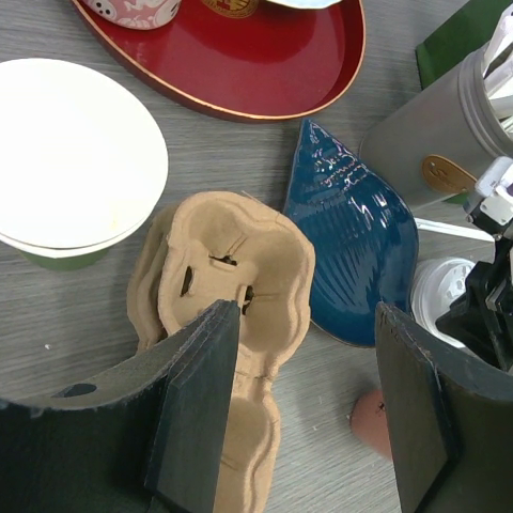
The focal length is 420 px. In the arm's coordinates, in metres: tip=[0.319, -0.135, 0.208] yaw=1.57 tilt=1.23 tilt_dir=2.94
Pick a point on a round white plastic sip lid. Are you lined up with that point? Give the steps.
Round white plastic sip lid: at (71, 150)
Where the gripper would land if it went straight down: (179, 351)
Gap right in the image ~ -0.083 m
Gap up in the image ~ 0.073 m
Image right, in the arm's axes = (cos(yaw), sin(yaw)) = (cos(1.57), sin(1.57)) = (0.001, 1.000)
Image up, in the arm's axes = (-sin(yaw), cos(yaw)) = (-1.000, 0.001)
Move = gap right * image right + gap up * image up = -0.083 * (0.001, 1.000) + 0.073 * (-1.000, 0.001) = (-0.073, -0.083) m
New position = tip + move = (0.319, -0.135) + (-0.073, -0.083) = (0.246, -0.218) m
Distance to move = sqrt((-0.073)**2 + (-0.083)**2) = 0.111 m
Lined up (within 0.02 m)? 0.111 >= 0.02, so no
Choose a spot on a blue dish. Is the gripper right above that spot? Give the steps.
Blue dish: at (360, 227)
Where the gripper would land if it went straight down: (179, 351)
Gap right in the image ~ 0.153 m
Gap up in the image ~ 0.119 m
Image right, in the arm's axes = (cos(yaw), sin(yaw)) = (cos(1.57), sin(1.57)) = (0.001, 1.000)
Image up, in the arm's axes = (-sin(yaw), cos(yaw)) = (-1.000, 0.001)
Move = gap right * image right + gap up * image up = 0.153 * (0.001, 1.000) + 0.119 * (-1.000, 0.001) = (-0.119, 0.153) m
New position = tip + move = (0.319, -0.135) + (-0.119, 0.153) = (0.200, 0.018) m
Distance to move = sqrt((-0.119)**2 + 0.153**2) = 0.194 m
Lined up (within 0.02 m)? 0.194 >= 0.02, so no
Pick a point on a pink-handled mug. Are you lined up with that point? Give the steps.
Pink-handled mug: at (144, 15)
Where the gripper would land if it went straight down: (179, 351)
Gap right in the image ~ -0.058 m
Gap up in the image ~ 0.250 m
Image right, in the arm's axes = (cos(yaw), sin(yaw)) = (cos(1.57), sin(1.57)) = (0.001, 1.000)
Image up, in the arm's axes = (-sin(yaw), cos(yaw)) = (-1.000, 0.001)
Move = gap right * image right + gap up * image up = -0.058 * (0.001, 1.000) + 0.250 * (-1.000, 0.001) = (-0.250, -0.058) m
New position = tip + move = (0.319, -0.135) + (-0.250, -0.058) = (0.069, -0.193) m
Distance to move = sqrt((-0.250)**2 + (-0.058)**2) = 0.257 m
Lined up (within 0.02 m)? 0.257 >= 0.02, so no
